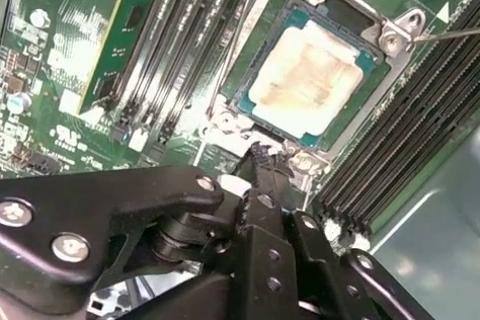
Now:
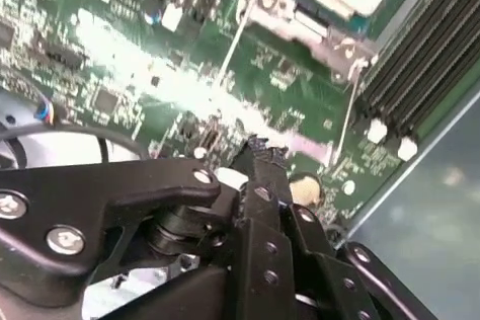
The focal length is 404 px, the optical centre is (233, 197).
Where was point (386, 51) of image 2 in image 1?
[338, 159]
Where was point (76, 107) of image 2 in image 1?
hidden
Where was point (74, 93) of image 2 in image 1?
hidden
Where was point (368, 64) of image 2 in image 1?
[321, 172]
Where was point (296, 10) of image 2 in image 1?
[252, 129]
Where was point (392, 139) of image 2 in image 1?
[345, 238]
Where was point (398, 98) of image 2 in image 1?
[351, 199]
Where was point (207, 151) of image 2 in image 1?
hidden
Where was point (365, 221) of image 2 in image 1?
hidden
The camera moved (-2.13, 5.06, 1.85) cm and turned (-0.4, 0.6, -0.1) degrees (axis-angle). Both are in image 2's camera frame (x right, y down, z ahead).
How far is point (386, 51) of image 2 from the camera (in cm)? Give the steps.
Match in image 1: (338, 159)
Lens distortion: small
With the camera's turn undone = (338, 159) rotated by (0.4, -0.6, 0.1) degrees = (334, 156)
Disparity in y = 156 - 51 = 105 px
Pixels from centre = 156 - 197 = -41 px
Depth = (focal length × move down - pixels from centre × move ahead) / disparity = (404 × 5.06 - (-41) × 1.85) / 105 = (2044.24 - (-75.85)) / 105 = 2120.09 / 105 = 20.2 cm
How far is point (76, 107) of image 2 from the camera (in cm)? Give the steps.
Match in image 1: hidden, so can't triangulate
Depth by eye ≈ 22.0 cm
